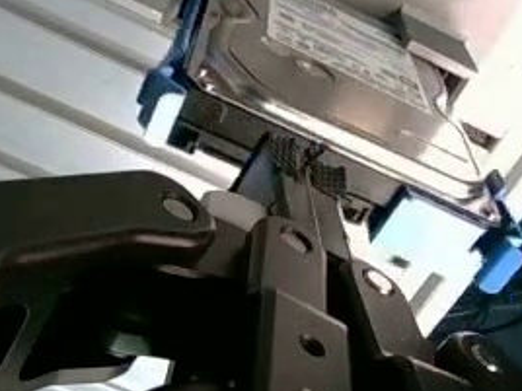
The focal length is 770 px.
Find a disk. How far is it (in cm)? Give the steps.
Location: (343, 71)
Endpoints: (194, 45), (479, 171)
Size in the image = sqrt((479 - 194)**2 + (171 - 45)**2) = 312 px
True size ~ 9.4 cm
Distance from the camera = focal length * true size / size in the image = 770 * 9.4 / 312 = 23.2 cm
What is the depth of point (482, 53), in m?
0.35
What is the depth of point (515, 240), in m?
0.22
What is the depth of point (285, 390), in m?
0.08
